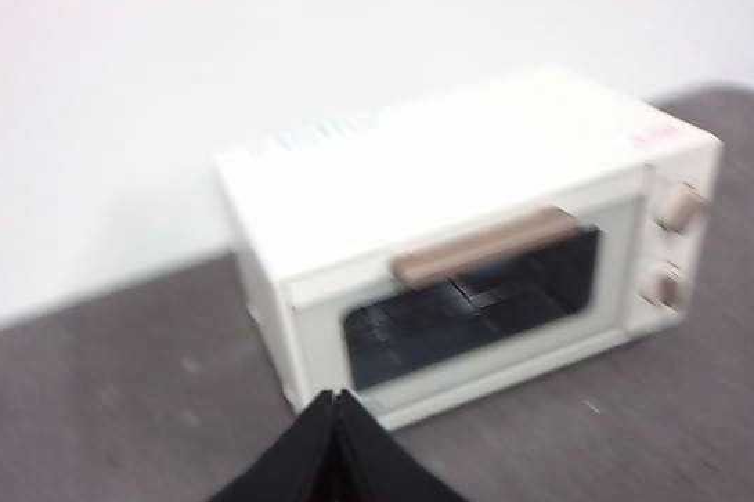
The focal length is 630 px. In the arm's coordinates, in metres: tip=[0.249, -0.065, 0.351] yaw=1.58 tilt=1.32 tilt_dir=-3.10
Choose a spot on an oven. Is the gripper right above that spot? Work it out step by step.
Oven: pixel (475, 235)
Where the gripper would land: below the picture
Offset right in the picture ≈ 0.082 m
Offset up in the picture ≈ 0.299 m
Picture right, in the arm's axes = (cos(yaw), sin(yaw)) = (cos(1.58), sin(1.58)) = (-0.009, 1.000)
Picture up, in the arm's axes = (-sin(yaw), cos(yaw)) = (-1.000, -0.009)
Move = offset right * picture right + offset up * picture up = 0.082 * (-0.009, 1.000) + 0.299 * (-1.000, -0.009) = (-0.300, 0.079) m
New position = tip + move = (0.249, -0.065) + (-0.300, 0.079) = (-0.051, 0.014) m
Distance to move = sqrt((-0.300)^2 + 0.079^2) = 0.310 m
Lined up (within 0.02 m)? 0.310 >= 0.02, so no
